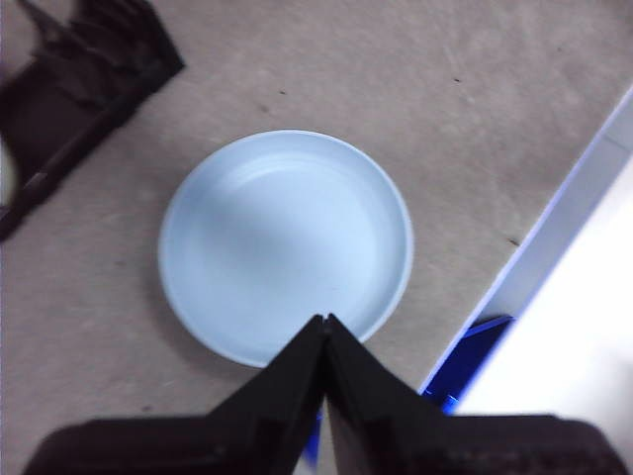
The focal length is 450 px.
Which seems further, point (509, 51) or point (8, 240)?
point (509, 51)

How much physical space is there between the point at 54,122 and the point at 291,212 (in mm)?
255

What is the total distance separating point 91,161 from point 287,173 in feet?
0.618

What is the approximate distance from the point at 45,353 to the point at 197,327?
13.2 centimetres

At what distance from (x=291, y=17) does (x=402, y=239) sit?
0.884 ft

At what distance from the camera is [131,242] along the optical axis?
393 millimetres

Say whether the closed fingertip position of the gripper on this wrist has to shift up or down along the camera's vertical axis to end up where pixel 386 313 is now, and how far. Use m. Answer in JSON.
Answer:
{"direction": "down", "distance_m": 0.027}

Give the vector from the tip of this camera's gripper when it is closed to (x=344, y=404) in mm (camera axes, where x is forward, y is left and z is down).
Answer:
(-35, -3, 3)

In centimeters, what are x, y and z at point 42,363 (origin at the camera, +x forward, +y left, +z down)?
(36.2, 22.6, 10.1)

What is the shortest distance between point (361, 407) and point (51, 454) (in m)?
0.048

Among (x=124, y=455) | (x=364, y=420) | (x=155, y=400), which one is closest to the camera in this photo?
(x=124, y=455)

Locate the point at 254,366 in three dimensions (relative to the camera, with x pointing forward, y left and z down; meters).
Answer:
(0.332, 0.051, 0.095)

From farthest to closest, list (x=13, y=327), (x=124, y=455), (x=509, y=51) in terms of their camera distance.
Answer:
(x=509, y=51), (x=13, y=327), (x=124, y=455)

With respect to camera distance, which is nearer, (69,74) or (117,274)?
(117,274)

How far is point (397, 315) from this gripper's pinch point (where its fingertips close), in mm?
241

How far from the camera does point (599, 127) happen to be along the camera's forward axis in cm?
39.6

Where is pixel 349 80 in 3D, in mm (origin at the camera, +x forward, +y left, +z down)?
(433, -25, -152)

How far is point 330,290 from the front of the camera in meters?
0.363

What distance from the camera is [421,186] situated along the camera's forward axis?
15.32 inches

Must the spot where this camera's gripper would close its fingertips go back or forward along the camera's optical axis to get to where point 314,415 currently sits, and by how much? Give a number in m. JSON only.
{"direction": "back", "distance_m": 0.018}

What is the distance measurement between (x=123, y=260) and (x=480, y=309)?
299 mm

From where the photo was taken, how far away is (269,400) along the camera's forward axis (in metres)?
0.083

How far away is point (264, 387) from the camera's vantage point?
0.290ft

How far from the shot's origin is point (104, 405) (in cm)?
34.9

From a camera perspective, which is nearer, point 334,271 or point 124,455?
point 124,455

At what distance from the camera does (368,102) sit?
42.3 centimetres

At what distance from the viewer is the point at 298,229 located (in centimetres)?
38.2
